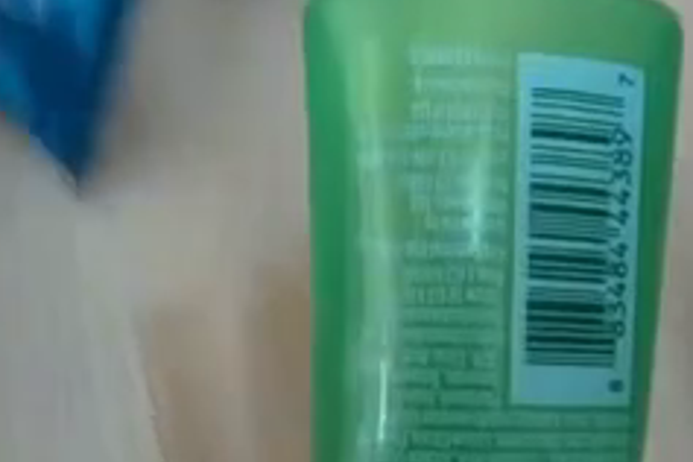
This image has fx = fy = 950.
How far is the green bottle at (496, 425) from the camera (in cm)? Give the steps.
Real size ≈ 3.2 cm
Opposite edges: (311, 425), (644, 425)
Size in the image = 644 - 311 = 333 px
Distance = focal length · real size / size in the image = 950 · 3.2 / 333 = 9.1 cm
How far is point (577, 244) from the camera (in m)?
0.085
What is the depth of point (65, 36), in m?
0.124
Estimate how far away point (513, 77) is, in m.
0.083
